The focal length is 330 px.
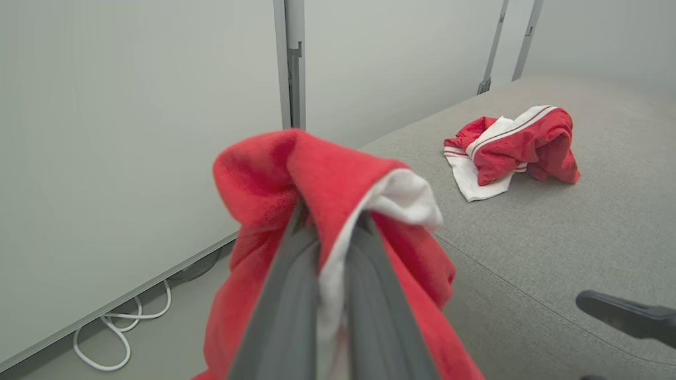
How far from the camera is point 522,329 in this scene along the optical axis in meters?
0.37

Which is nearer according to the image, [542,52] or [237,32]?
[237,32]

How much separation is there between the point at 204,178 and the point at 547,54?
4.398 ft

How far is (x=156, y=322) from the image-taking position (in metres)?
0.70

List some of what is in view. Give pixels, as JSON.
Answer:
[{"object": "cloth", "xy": [313, 172]}]

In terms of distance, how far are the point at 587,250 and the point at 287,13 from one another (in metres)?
0.65

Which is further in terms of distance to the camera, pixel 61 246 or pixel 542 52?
pixel 542 52

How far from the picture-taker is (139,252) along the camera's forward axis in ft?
2.12

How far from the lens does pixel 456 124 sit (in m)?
0.67

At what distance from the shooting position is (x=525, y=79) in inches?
39.17

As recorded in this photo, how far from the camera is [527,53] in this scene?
4.200ft

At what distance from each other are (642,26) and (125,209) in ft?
5.04

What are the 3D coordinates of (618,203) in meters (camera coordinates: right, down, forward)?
(0.401, 0.020, 0.451)

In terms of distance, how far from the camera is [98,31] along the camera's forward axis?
0.44m

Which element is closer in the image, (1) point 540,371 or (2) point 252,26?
(1) point 540,371

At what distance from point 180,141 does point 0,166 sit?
25.3 centimetres

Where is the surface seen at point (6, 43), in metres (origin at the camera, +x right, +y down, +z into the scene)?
(-0.423, -0.185, 0.376)

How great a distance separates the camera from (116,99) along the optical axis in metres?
0.50
